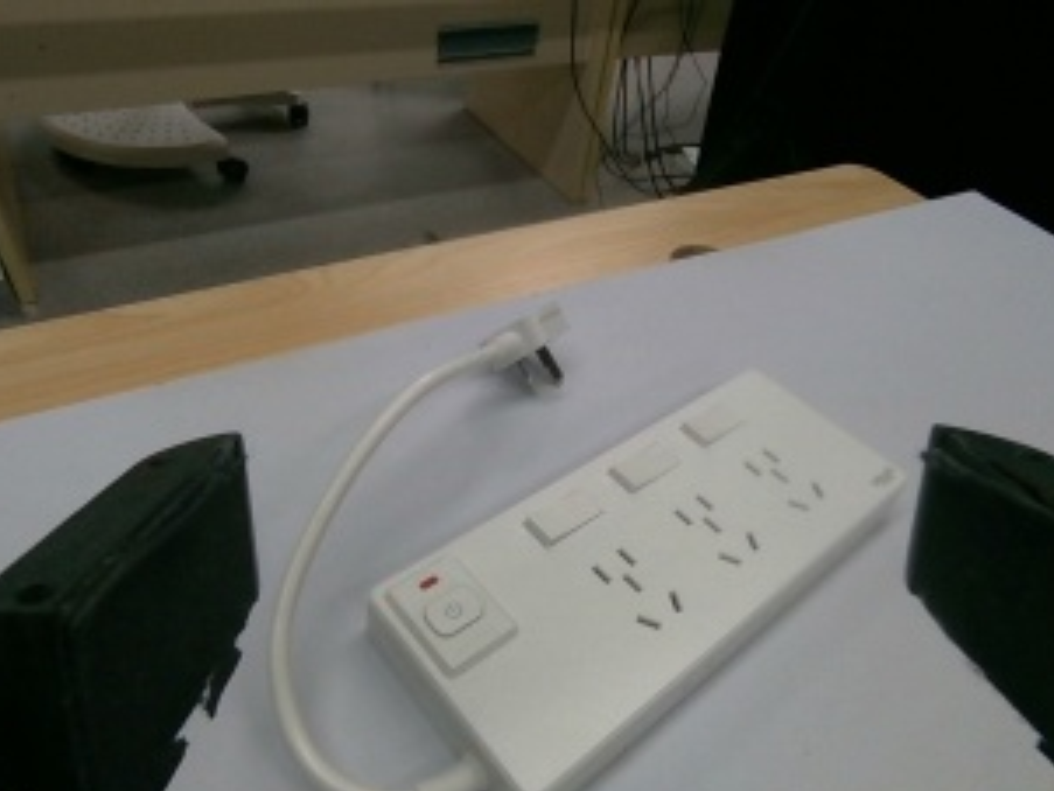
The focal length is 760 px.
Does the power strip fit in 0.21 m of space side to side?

Yes

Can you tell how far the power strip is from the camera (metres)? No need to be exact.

0.27 m

